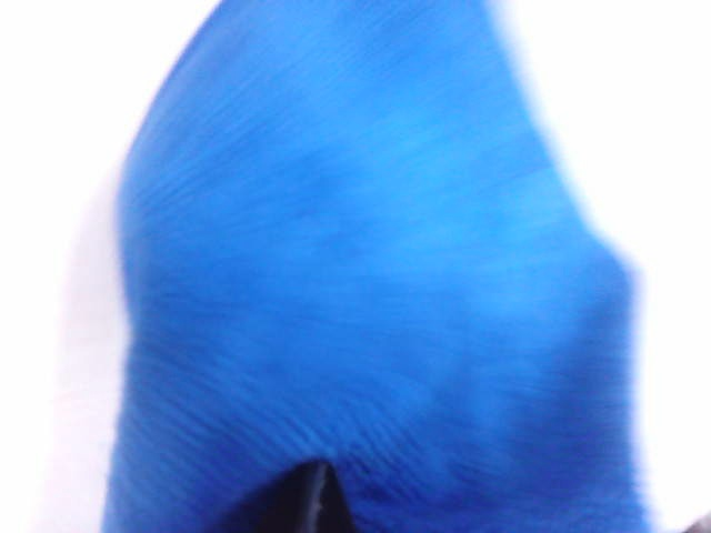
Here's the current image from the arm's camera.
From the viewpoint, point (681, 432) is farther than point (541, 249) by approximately 6.8 cm.
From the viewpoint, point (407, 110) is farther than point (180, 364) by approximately 2.9 cm.
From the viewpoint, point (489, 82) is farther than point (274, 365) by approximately 3.7 cm.
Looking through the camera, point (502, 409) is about 16.5 cm away.
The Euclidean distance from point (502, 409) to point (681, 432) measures 13.4 cm.
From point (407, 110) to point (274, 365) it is 7.6 cm.
